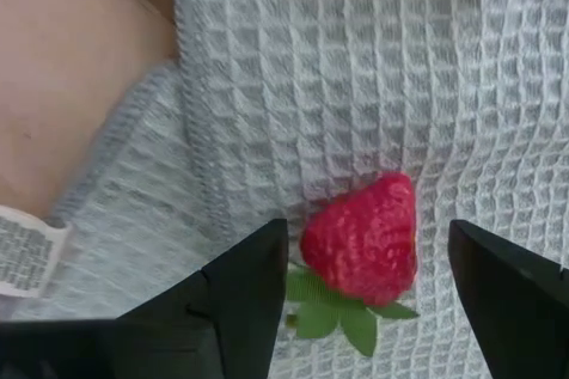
- How close are the fingertips to the red strawberry, distance-wise? (in centimeters)
- 0.7 cm.
